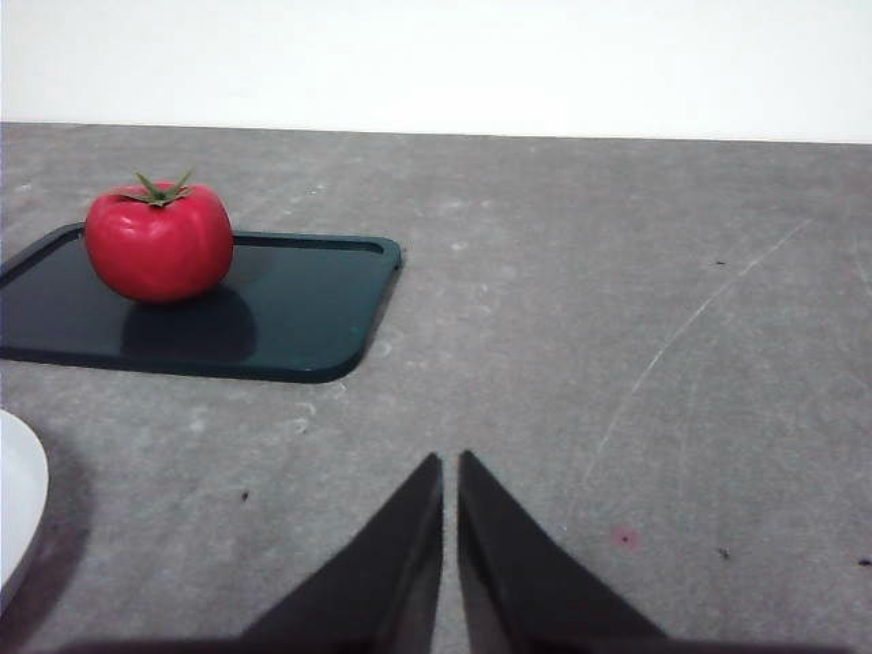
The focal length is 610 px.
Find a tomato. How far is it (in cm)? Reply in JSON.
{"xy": [158, 239], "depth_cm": 34.8}
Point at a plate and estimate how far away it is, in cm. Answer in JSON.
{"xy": [22, 455], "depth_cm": 26.8}
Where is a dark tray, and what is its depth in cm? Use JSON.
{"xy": [292, 314], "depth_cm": 37.7}
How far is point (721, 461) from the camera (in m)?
0.280
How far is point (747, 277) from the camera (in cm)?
42.2
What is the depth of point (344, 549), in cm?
8.4
